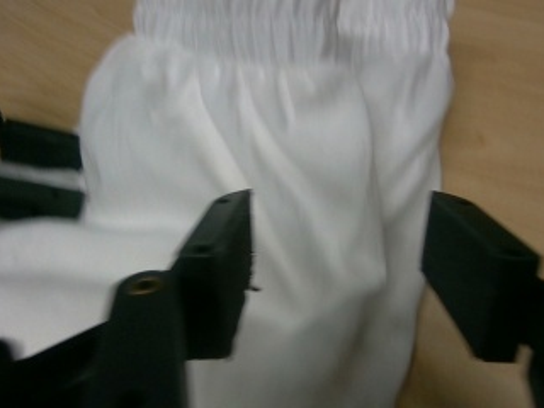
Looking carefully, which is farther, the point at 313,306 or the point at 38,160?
the point at 38,160

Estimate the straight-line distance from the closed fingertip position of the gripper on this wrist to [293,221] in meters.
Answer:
0.050

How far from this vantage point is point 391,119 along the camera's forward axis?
0.580 feet

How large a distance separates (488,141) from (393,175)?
52mm

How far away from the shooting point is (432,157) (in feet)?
0.556

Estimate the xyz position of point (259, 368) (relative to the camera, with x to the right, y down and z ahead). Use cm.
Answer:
(-0.4, 5.0, 11.3)

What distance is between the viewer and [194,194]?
0.183 metres

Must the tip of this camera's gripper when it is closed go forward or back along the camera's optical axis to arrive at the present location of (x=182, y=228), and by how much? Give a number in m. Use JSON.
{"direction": "forward", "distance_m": 0.065}

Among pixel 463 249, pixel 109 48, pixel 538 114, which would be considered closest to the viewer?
pixel 463 249

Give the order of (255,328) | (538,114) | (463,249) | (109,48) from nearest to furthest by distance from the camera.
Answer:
1. (463,249)
2. (255,328)
3. (538,114)
4. (109,48)

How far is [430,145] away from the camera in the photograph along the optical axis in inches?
6.79

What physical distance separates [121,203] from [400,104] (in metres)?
0.148

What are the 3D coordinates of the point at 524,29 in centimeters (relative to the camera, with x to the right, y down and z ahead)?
(15.5, -10.7, 21.3)

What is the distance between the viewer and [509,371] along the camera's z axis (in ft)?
0.398

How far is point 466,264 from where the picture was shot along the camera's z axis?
0.250 ft

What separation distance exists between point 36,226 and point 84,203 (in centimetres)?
2.3

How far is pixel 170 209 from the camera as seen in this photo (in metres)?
0.184

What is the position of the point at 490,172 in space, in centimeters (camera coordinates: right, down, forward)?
(10.0, -1.4, 16.1)

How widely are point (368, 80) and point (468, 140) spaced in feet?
0.193

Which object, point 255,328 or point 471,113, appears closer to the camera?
point 255,328

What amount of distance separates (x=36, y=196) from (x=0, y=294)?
44mm

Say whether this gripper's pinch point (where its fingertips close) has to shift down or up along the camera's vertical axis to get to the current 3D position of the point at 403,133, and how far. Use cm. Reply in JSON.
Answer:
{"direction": "up", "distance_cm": 4.1}

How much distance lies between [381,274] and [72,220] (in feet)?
0.498

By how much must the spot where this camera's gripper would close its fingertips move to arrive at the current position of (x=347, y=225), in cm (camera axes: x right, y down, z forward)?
(1.3, 0.2, 3.9)

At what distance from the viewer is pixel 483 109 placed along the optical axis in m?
0.183

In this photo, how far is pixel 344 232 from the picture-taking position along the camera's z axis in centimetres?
14.9
